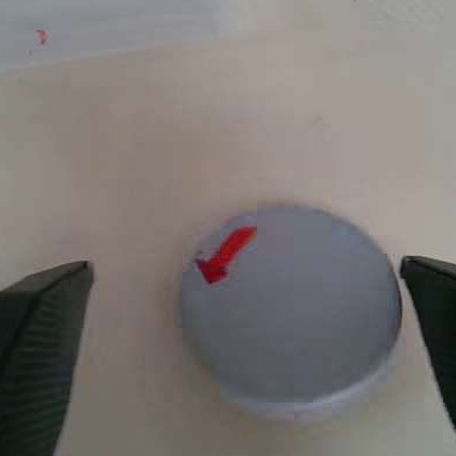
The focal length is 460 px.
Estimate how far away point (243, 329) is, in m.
0.095
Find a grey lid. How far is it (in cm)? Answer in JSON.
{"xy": [290, 312], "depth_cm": 9.6}
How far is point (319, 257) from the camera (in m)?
0.103
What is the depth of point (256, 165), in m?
0.146
